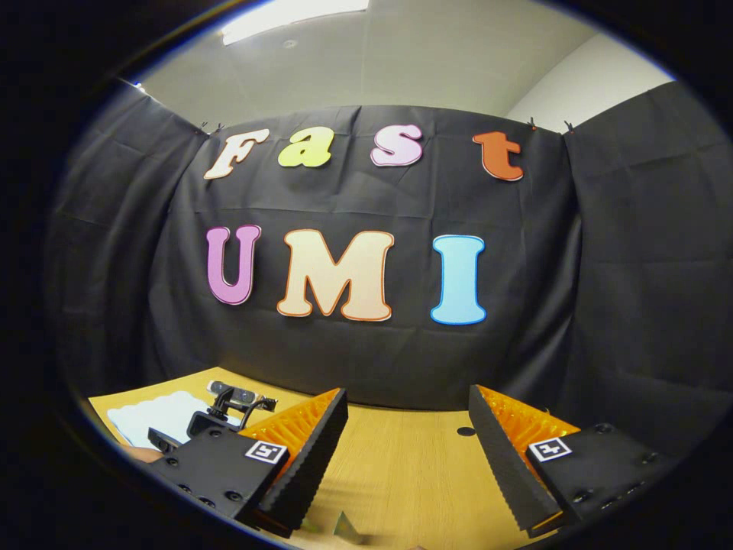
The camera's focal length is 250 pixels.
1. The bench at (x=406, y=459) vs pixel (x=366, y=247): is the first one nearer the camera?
yes
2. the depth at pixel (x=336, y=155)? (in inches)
~33.7 inches
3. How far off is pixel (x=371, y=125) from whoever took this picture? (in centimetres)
~86.5 centimetres
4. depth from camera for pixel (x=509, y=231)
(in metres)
~0.717 metres
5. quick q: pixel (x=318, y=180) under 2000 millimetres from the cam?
yes
